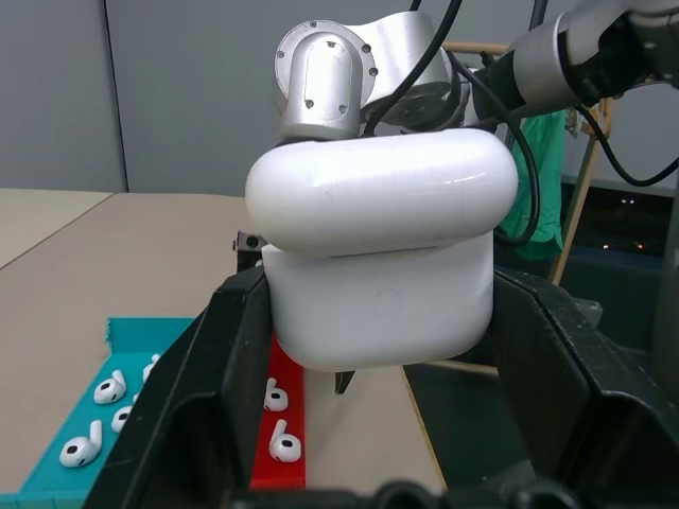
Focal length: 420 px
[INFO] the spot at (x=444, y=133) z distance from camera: 3.2 in
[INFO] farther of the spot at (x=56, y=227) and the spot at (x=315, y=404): the spot at (x=56, y=227)
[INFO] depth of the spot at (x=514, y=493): 2.0 in
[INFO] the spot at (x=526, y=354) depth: 3.0 in
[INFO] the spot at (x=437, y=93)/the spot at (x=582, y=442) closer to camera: the spot at (x=582, y=442)
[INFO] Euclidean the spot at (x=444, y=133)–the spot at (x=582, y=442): 2.3 in
